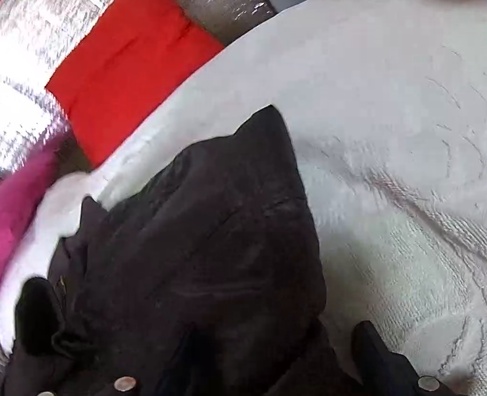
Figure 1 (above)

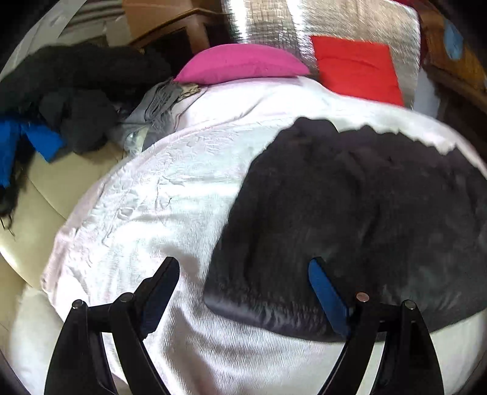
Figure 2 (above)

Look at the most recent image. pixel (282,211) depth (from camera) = 14.9cm.
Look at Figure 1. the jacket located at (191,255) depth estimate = 14.2cm.
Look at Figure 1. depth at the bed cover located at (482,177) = 10.1cm.
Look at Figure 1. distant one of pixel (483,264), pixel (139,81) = Pixel (139,81).
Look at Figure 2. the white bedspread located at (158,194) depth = 30.0cm.
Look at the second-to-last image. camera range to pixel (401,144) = 14.1cm.
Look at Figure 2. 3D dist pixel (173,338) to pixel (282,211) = 16.2cm.
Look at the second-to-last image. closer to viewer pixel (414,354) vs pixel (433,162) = Pixel (414,354).
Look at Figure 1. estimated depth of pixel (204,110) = 33.2cm.
